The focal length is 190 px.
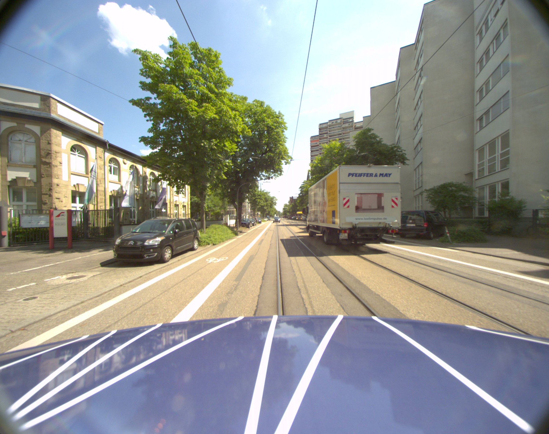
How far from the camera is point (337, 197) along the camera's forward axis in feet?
26.2

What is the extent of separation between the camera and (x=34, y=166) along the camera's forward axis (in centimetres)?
1248

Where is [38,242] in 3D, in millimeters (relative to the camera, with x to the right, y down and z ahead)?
(-12562, 1255, 10230)

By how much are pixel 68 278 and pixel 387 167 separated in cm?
1048

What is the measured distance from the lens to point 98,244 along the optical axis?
10852 mm

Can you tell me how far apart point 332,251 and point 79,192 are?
1856 centimetres

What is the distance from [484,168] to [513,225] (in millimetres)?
7533

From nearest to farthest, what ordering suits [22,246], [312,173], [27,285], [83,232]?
[27,285]
[22,246]
[83,232]
[312,173]

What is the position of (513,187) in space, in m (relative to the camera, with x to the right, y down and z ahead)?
(17.51, -2.30, 14.19)

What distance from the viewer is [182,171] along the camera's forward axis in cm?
1028

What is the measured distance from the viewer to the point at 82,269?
6.36 meters

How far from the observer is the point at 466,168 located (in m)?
20.7

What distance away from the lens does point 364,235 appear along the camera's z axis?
7.17 m

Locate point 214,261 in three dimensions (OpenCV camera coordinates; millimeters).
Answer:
(-2429, 1687, 7662)

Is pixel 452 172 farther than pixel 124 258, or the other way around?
pixel 452 172

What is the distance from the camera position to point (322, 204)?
33.8 feet

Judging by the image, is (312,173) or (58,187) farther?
(312,173)

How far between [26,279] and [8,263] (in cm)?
278

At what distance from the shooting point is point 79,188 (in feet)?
47.5

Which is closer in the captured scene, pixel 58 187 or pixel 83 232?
pixel 83 232

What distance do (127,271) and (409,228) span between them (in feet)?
31.6

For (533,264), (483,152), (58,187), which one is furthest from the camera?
(483,152)

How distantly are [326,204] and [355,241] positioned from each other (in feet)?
9.83
